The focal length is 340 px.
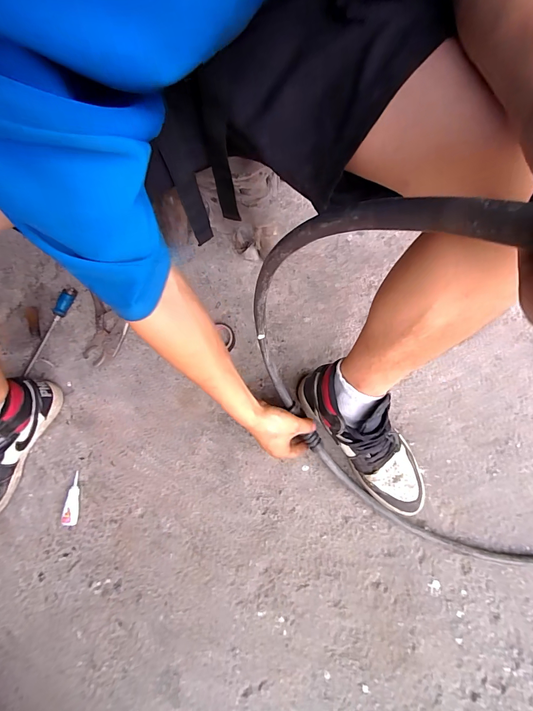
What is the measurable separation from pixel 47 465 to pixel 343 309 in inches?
25.09

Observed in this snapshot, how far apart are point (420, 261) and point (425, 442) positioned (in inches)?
15.12

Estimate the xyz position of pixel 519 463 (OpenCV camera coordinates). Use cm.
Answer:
(43.3, 18.4, 57.4)

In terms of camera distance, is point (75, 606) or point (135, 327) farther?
point (75, 606)

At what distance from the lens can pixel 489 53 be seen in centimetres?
19.5

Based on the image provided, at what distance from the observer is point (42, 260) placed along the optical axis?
784mm

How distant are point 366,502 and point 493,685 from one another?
11.18 inches

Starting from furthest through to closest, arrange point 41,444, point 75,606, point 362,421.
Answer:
point 41,444
point 75,606
point 362,421

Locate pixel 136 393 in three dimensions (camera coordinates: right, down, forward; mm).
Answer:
(-255, 74, 658)

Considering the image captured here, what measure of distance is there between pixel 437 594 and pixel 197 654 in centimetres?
37.7

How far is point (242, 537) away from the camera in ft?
1.813

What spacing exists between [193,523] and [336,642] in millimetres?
280

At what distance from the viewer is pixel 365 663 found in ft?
1.618

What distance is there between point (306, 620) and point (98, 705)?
0.322 metres

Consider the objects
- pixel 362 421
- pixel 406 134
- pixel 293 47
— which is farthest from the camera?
pixel 362 421

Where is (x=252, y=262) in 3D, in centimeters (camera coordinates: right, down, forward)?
(-2.9, -19.5, 70.7)

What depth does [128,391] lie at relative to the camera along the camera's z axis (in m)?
0.660

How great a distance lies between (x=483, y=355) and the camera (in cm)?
63.7

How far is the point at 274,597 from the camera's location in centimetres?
52.7

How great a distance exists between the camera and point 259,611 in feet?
1.710

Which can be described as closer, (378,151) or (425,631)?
(378,151)

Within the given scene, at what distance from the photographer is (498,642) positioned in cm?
49.0
